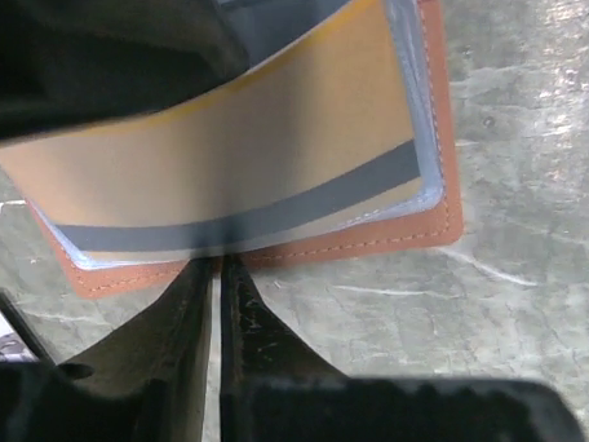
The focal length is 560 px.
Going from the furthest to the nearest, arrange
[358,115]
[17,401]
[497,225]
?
1. [497,225]
2. [358,115]
3. [17,401]

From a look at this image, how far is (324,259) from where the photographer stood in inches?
5.85

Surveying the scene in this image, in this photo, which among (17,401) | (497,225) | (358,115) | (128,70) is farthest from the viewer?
(497,225)

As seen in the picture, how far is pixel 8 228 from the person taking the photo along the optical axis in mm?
151

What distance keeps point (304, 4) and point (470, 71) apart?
3.9cm

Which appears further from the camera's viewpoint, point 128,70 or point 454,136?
point 454,136

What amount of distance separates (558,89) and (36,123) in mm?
105

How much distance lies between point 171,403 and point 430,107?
0.272 feet

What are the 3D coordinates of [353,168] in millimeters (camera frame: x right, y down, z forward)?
(12, -11, 123)

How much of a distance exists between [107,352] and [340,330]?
90 millimetres

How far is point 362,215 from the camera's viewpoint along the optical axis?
130 millimetres

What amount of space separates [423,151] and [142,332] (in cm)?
7.0

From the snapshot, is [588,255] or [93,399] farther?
[588,255]

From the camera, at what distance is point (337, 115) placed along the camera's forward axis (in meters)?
0.116

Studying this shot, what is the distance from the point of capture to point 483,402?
34mm

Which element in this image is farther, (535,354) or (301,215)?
(535,354)

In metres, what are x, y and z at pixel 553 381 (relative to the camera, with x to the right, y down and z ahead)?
(0.072, 0.045, 0.164)

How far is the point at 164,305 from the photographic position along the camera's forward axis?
103 millimetres

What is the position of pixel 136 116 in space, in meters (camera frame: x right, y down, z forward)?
(-0.022, -0.014, 0.076)

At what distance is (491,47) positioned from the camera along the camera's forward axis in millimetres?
118

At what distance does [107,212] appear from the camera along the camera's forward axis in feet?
0.433

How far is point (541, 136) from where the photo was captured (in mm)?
127

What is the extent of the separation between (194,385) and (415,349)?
8.2 cm
